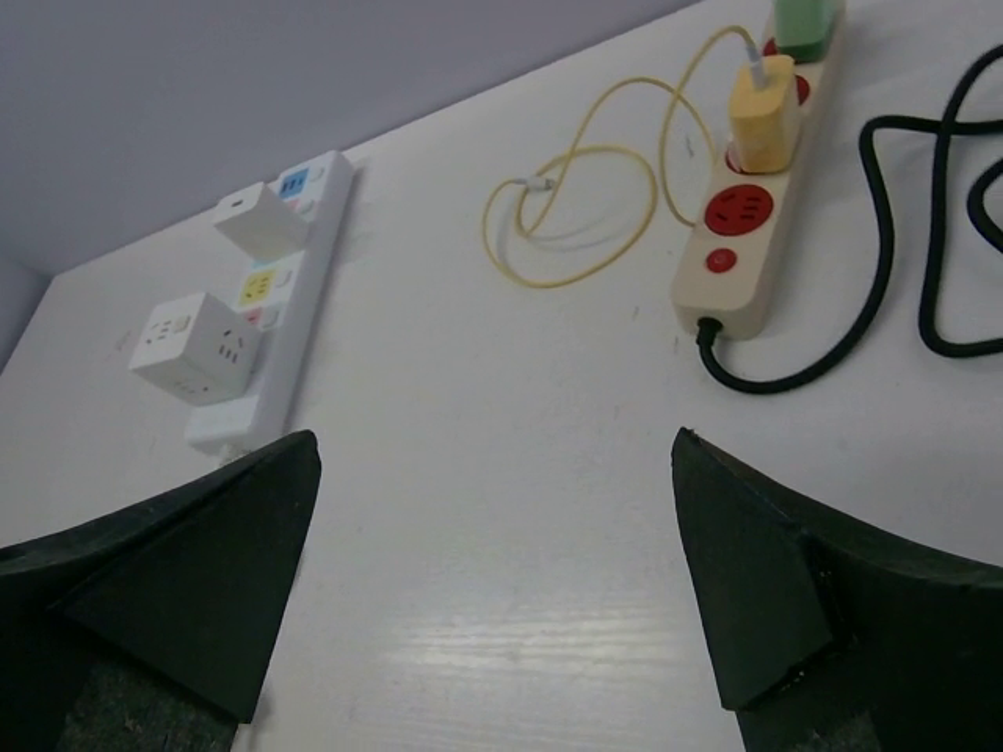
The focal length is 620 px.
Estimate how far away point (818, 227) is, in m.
0.346
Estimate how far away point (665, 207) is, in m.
0.407
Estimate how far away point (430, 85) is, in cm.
57.9
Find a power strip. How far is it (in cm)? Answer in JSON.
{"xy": [279, 290], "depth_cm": 51.2}
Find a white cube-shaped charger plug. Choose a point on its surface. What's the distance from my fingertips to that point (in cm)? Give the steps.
Where the fingertips would meet: pixel (492, 449), depth ≈ 14.9 cm
White cube-shaped charger plug: pixel (196, 348), depth ≈ 43.0 cm
Forward = object depth - fingertip depth = 43.0 - 14.9 = 28.1 cm
Right of the fingertips ≈ -21.7 cm
Down from the fingertips ≈ -3.5 cm
Straight-line distance = sqrt(forward^2 + right^2 + down^2) = sqrt(28.1^2 + (-21.7)^2 + (-3.5)^2) = 35.7 cm
